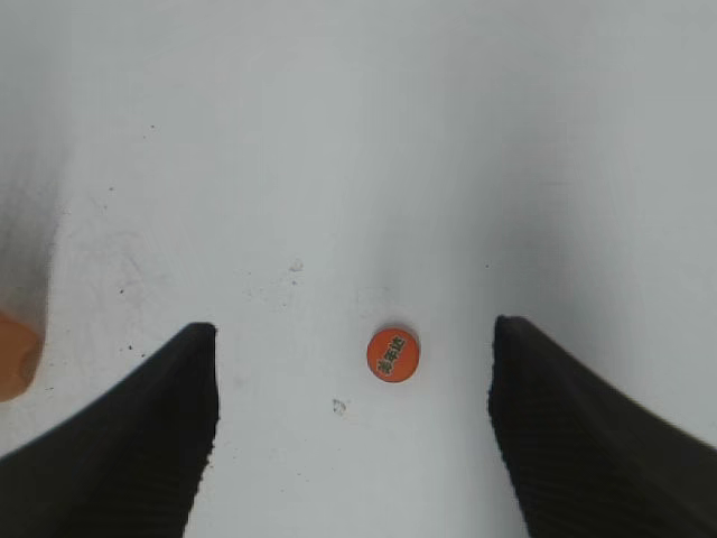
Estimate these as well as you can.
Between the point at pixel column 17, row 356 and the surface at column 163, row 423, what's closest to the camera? The surface at column 163, row 423.
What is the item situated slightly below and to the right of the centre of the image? A round orange-red object with printed characters
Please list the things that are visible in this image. The image shows a small round orange-red object with printed characters, a partly visible orange object at the left edge, two black gripper fingers and a pale, speckled surface.
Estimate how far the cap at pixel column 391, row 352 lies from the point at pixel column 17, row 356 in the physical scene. 21.8 cm.
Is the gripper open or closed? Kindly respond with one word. Open
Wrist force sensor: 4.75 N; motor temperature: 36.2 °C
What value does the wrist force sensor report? 4.75 N
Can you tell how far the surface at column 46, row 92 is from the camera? 37.3 cm.
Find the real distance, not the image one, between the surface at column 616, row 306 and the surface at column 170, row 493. 26.5 cm.
